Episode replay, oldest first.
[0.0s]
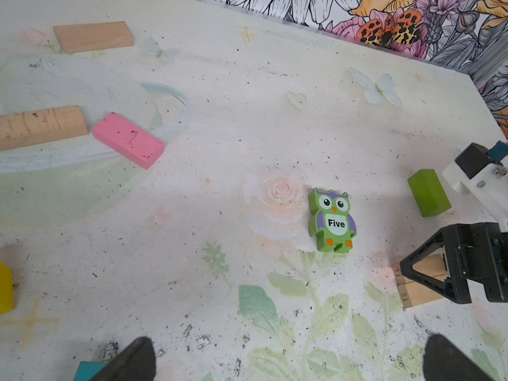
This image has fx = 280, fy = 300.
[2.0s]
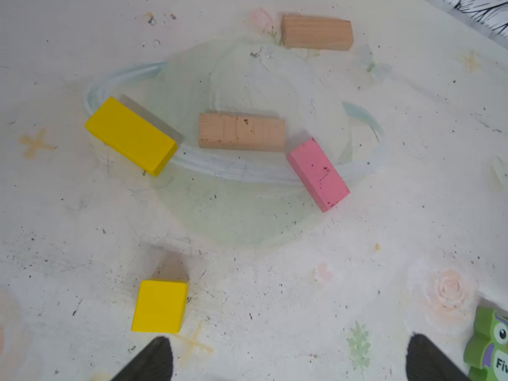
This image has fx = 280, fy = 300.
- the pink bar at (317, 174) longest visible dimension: 6.0 cm
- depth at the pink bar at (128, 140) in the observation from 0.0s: 28.5 cm
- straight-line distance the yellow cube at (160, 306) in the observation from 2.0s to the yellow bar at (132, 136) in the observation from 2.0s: 12.2 cm
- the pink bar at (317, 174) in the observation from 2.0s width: 3.2 cm
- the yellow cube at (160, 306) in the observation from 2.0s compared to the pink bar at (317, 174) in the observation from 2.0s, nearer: the yellow cube
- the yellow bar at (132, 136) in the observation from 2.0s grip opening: 3.1 cm
